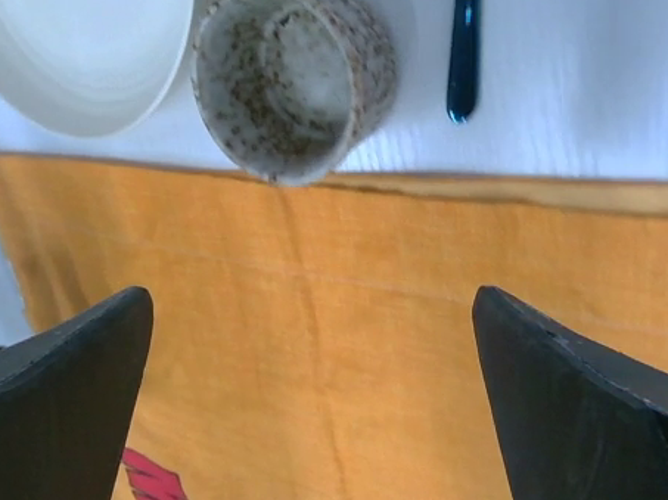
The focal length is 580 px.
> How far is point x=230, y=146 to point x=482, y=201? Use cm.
10.1
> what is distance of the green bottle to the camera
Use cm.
Green bottle not found
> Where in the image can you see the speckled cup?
x=291, y=78
